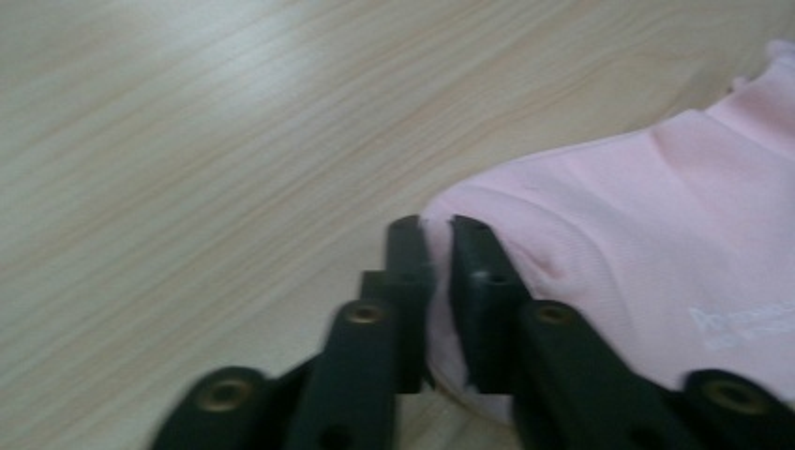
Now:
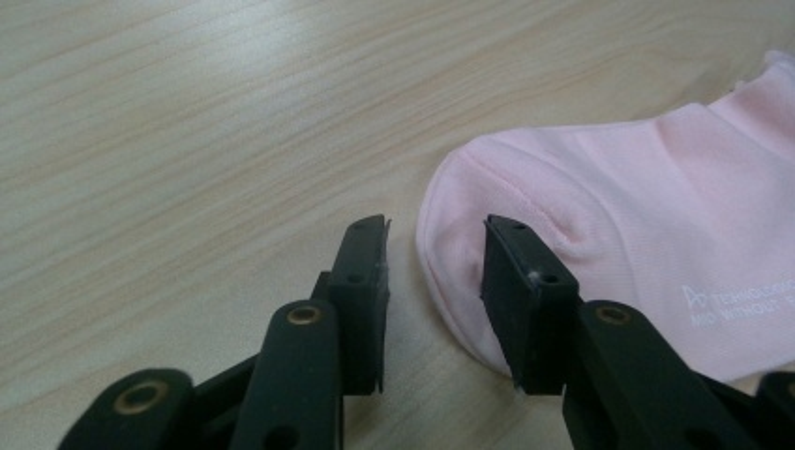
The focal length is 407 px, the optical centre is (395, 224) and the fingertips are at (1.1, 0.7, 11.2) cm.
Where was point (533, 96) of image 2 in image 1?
[520, 118]
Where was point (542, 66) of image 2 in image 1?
[528, 85]
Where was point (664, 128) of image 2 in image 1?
[661, 138]
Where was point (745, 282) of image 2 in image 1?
[764, 297]
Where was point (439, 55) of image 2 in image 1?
[422, 86]
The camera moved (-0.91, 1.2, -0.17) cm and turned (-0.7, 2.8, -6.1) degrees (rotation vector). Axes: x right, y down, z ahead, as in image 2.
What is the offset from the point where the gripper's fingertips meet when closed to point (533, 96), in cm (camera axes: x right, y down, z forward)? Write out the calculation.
Match in image 1: (520, 118)
Lens distortion: small
With the camera's turn undone = (520, 118) rotated by (0.7, -2.8, 6.1) degrees = (510, 127)
Parallax in y = 127 − 96 = 31 px
Pixels from centre = 127 − 224 = -97 px
Depth = (focal length × move down − pixels from centre × move ahead) / parallax = (407 × 1.2 − (-97) × (-0.17)) / 31 = (488.4 − 16.49) / 31 = 471.91 / 31 = 15.2 cm
Right of the camera = (x − centre x) × depth / focal length = (533 − 395) × 15.2 / 407 = 5.2 cm
Down from the camera = (y − centre y) × depth / focal length = (96 − 224) × 15.2 / 407 = -4.8 cm
From the fingertips = (right, down, depth) − fingertips = (5.2, -4.8, 15.2) − (1.1, 0.7, 11.2) = (4.1, -5.5, 4.0) cm
Would closing now pinch that exact spot? no
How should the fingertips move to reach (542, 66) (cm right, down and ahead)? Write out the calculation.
Match in image 1: (528, 85)
Lens distortion: small
With the camera's turn undone = (528, 85) rotated by (0.7, -2.8, 6.1) degrees = (521, 95)
Parallax in y = 95 − 66 = 29 px
Pixels from centre = 95 − 224 = -129 px
Depth = (focal length × move down − pixels from centre × move ahead) / parallax = (407 × 1.2 − (-129) × (-0.17)) / 29 = (488.4 − 21.93) / 29 = 466.47 / 29 = 16.1 cm
Right of the camera = (x − centre x) × depth / focal length = (542 − 395) × 16.1 / 407 = 5.8 cm
Down from the camera = (y − centre y) × depth / focal length = (66 − 224) × 16.1 / 407 = -6.3 cm
From the fingertips = (right, down, depth) − fingertips = (5.8, -6.3, 16.1) − (1.1, 0.7, 11.2) = (4.7, -7.0, 4.9) cm
Would closing now pinch that exact spot? no
